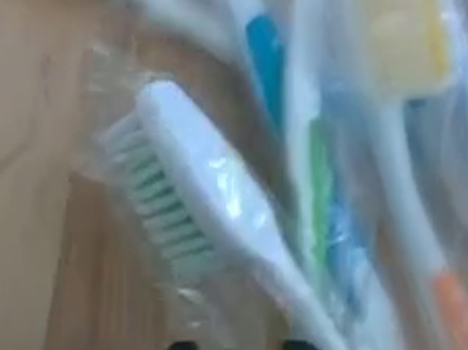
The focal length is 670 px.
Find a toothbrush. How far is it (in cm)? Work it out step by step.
Position in the image: (189, 185)
Endpoints: (172, 275), (272, 208)
Size in the image = √((272 - 172)² + (275 - 208)²) = 120 px
True size ≈ 2.0 cm
Distance from the camera = focal length × true size / size in the image = 670 × 2.0 / 120 = 11.2 cm
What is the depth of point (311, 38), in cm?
12.8
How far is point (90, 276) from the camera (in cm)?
11.4
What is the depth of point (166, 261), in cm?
11.4
